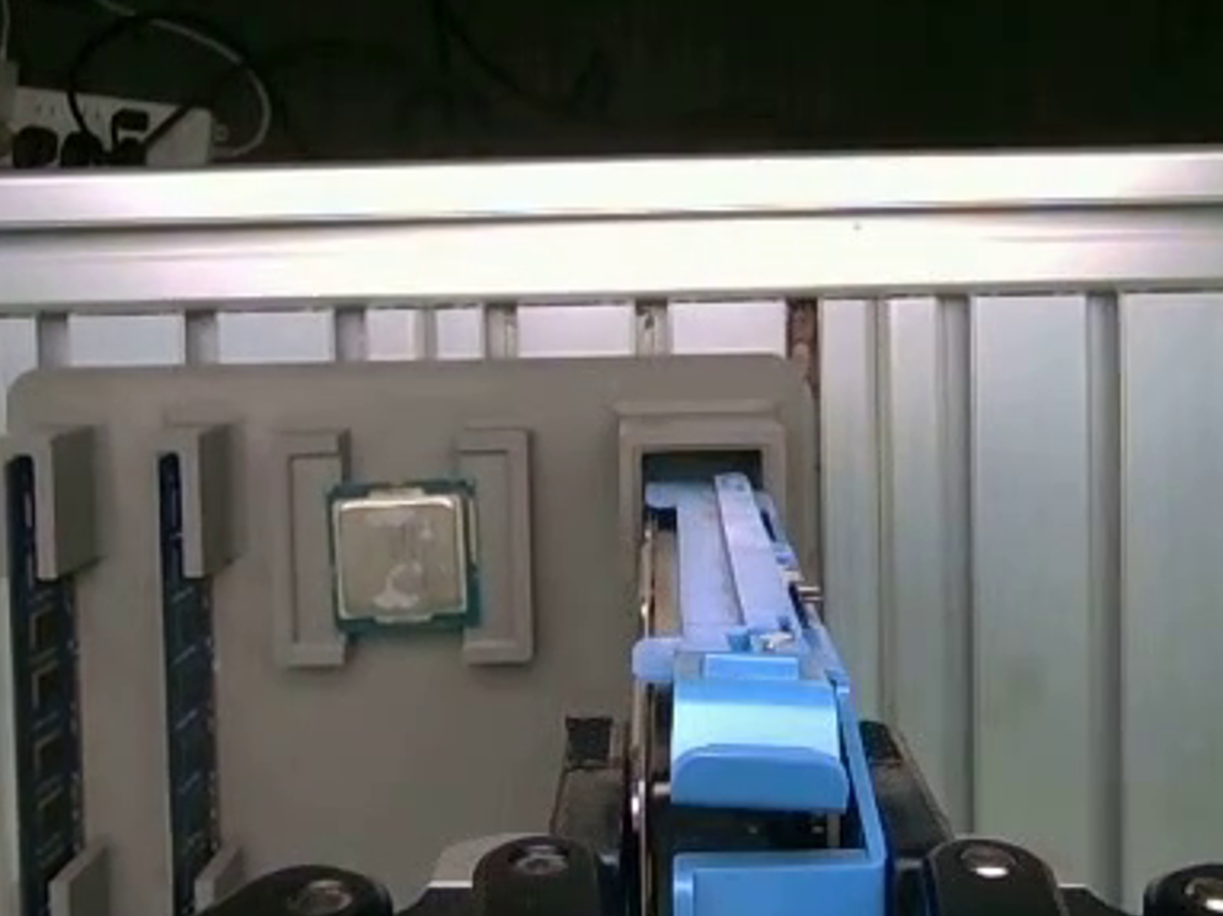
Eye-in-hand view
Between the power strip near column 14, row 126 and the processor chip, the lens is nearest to the processor chip.
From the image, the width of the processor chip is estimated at 3.5 centimetres.
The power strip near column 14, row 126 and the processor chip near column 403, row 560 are 100.7 centimetres apart.
